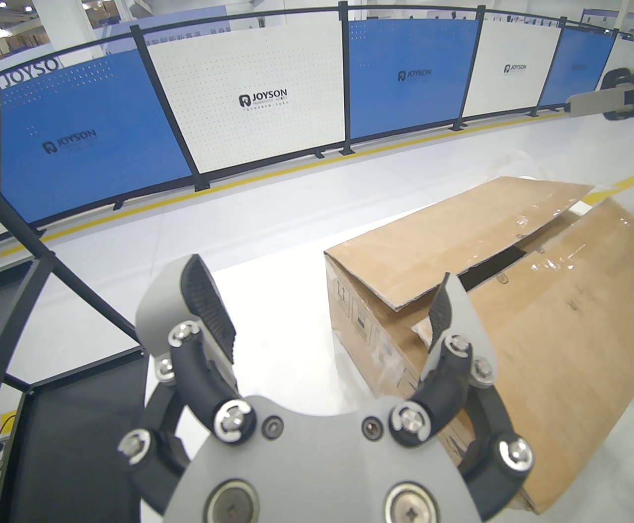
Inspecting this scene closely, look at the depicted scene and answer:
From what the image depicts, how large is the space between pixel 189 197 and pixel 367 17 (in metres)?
2.114

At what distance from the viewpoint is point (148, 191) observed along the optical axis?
6.594 feet

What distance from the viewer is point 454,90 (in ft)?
8.047

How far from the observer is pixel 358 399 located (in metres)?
0.294

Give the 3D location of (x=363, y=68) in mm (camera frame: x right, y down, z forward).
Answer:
(351, -1710, 2016)

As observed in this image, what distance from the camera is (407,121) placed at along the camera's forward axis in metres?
2.516

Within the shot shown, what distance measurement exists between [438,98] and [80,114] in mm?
3165

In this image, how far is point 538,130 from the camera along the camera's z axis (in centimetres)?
265.8

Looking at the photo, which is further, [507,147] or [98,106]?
[507,147]

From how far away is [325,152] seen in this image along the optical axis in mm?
2494

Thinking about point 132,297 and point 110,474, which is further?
point 132,297

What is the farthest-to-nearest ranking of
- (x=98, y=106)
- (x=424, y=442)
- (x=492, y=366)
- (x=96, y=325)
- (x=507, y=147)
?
(x=507, y=147), (x=98, y=106), (x=96, y=325), (x=492, y=366), (x=424, y=442)

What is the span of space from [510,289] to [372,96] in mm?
2606

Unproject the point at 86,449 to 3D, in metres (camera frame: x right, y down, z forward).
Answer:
(-0.508, 0.403, 0.454)

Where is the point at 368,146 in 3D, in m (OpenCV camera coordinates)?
(0.494, -1.248, 2.535)

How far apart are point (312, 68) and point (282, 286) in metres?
2.195

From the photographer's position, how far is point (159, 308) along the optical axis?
0.073 meters

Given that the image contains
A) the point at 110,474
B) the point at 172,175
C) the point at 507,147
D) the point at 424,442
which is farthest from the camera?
the point at 507,147

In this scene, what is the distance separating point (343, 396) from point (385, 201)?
5.343 feet

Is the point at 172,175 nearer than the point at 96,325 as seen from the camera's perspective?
No

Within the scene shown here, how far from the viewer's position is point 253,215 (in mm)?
1768

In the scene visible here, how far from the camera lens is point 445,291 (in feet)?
0.341

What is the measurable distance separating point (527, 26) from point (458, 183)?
2.258 m
